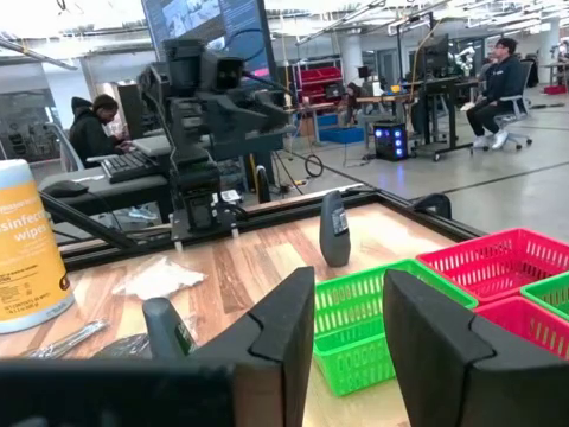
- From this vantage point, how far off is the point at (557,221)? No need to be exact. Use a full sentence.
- The camera is separated from the point at (557,221) by 2.65 meters.
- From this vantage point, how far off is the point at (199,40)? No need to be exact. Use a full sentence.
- The camera is separated from the point at (199,40) by 0.58 meters.
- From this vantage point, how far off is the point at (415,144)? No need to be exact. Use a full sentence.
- The camera is separated from the point at (415,144) by 5.27 meters.
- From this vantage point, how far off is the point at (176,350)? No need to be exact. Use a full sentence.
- The camera is separated from the point at (176,350) by 0.30 meters.
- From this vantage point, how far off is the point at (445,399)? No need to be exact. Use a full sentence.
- The camera is separated from the point at (445,399) by 0.07 meters.
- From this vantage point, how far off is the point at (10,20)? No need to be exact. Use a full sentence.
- The camera is separated from the point at (10,20) by 4.79 meters.
